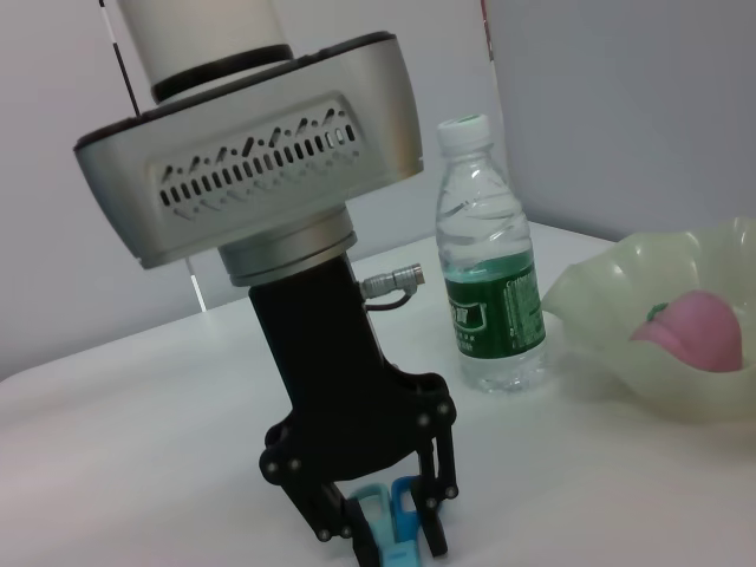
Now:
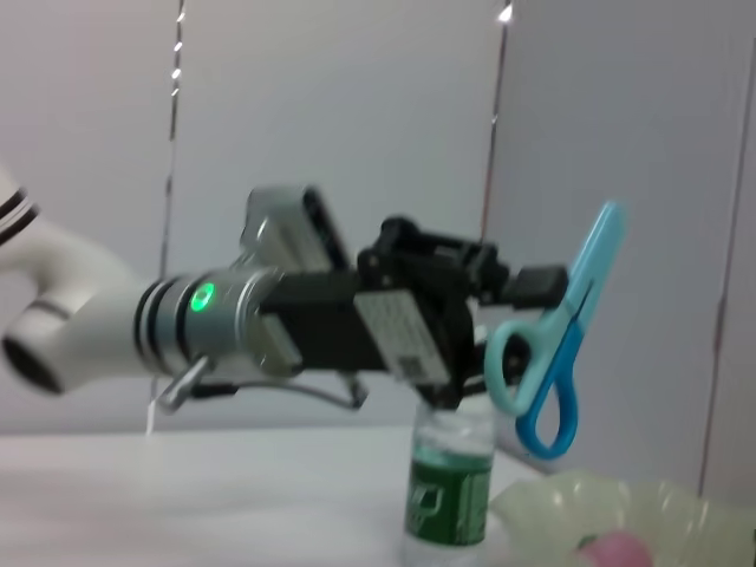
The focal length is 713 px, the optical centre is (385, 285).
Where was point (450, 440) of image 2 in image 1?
[478, 250]
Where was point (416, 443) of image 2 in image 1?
[444, 263]
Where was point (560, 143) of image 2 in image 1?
out of view
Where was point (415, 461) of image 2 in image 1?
[448, 282]
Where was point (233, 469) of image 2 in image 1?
hidden
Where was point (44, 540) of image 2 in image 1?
[114, 456]
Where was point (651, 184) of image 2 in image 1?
out of view
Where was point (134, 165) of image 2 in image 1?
[71, 44]
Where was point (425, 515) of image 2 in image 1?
[474, 334]
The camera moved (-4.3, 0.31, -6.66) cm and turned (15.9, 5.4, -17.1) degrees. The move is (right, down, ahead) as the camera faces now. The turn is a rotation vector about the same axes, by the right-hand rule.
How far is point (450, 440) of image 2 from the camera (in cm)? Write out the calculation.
In image 1: (478, 250)
Lens distortion: small
Without the rotation = (478, 250) rotated by (-15.9, -5.4, 17.1) degrees = (389, 467)
Parallax in x = 389 - 450 = -61 px
Pixels from centre = 389 - 385 = 4 px
Depth = (focal length · move right - pixels from centre · move ahead) / parallax = (713 · (-4.3) - 4 · (-6.66)) / (-61) = (-3065.9 - (-26.64)) / (-61) = -3039.26 / (-61) = 49.8 cm
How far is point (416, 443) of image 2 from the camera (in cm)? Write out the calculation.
In image 1: (444, 263)
Lens distortion: small
Without the rotation = (444, 263) rotated by (-15.9, -5.4, 17.1) degrees = (352, 470)
Parallax in x = 352 - 416 = -64 px
Pixels from centre = 352 - 385 = -33 px
Depth = (focal length · move right - pixels from centre · move ahead) / parallax = (713 · (-4.3) - (-33) · (-6.66)) / (-64) = (-3065.9 - 219.78) / (-64) = -3285.68 / (-64) = 51.3 cm
